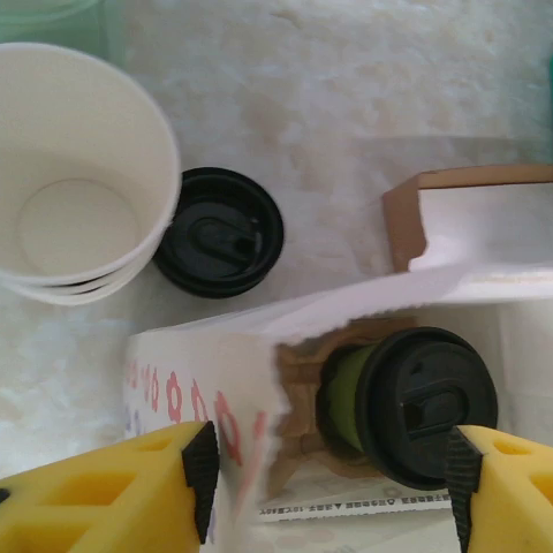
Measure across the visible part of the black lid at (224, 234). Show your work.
Real span: about 8.9 cm
Edges: (202, 297), (245, 176)
Span in pixels = sqrt((245 - 202)^2 + (297 - 176)^2) = 128 px
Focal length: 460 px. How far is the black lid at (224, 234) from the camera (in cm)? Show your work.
Depth = focal length * real span / span in pixels = 460 * 8.9 / 128 = 32.0 cm
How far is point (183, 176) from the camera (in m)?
0.30
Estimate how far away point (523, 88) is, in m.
0.48
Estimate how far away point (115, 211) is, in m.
0.26
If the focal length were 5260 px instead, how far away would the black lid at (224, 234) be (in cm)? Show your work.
Depth = focal length * real span / span in pixels = 5260 * 8.9 / 128 = 365.7 cm
